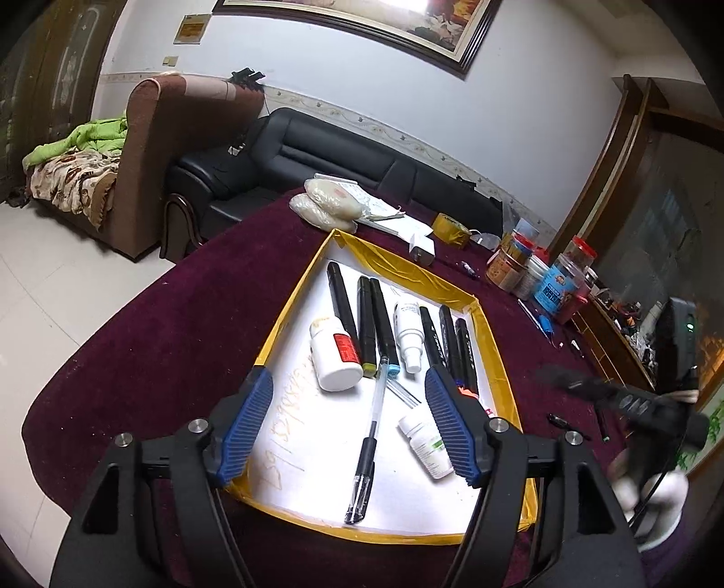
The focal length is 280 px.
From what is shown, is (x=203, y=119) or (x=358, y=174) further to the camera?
(x=358, y=174)

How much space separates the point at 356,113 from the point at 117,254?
1600 millimetres

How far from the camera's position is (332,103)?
1446 millimetres

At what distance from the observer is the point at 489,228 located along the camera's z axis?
5.015 ft

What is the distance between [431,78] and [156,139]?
1.551 meters

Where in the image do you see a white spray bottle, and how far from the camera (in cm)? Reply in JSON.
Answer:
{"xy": [409, 334], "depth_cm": 26.4}

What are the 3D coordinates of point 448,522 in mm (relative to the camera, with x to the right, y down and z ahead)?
(72, 162, 143)

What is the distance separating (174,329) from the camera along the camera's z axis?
0.593 feet

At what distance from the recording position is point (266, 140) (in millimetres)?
1356

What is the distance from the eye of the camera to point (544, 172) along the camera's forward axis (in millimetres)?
1441

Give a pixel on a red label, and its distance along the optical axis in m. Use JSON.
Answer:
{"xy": [347, 348], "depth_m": 0.200}

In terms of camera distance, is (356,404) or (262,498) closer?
(262,498)

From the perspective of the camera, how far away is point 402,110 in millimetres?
1424

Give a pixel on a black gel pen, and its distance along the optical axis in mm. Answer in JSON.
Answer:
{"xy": [369, 447], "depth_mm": 173}

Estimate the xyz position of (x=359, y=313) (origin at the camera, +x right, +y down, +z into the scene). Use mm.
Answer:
(12, 16, 283)

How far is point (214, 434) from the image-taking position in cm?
6.9

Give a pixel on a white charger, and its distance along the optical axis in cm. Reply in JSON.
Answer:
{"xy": [423, 249], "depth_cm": 47.5}

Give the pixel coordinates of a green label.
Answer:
(438, 445)

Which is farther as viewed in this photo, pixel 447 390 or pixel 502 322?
pixel 502 322

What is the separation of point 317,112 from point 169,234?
1149mm

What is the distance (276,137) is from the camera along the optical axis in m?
1.361

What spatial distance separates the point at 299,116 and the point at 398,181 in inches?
27.74
